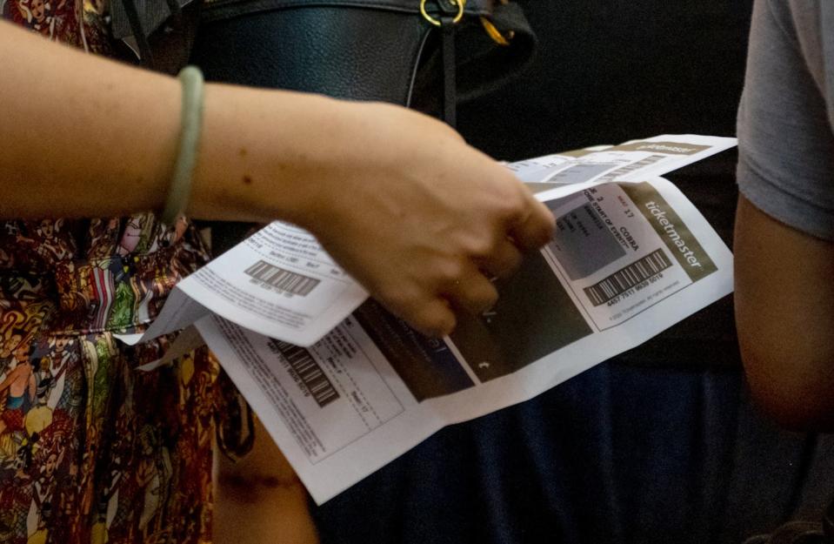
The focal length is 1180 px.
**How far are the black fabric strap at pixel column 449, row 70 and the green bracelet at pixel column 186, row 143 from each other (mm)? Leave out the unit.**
293

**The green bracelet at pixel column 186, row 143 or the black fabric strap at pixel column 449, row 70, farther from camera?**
black fabric strap

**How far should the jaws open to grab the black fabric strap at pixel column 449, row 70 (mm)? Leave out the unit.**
8

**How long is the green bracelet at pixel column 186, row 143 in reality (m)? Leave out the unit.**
0.06

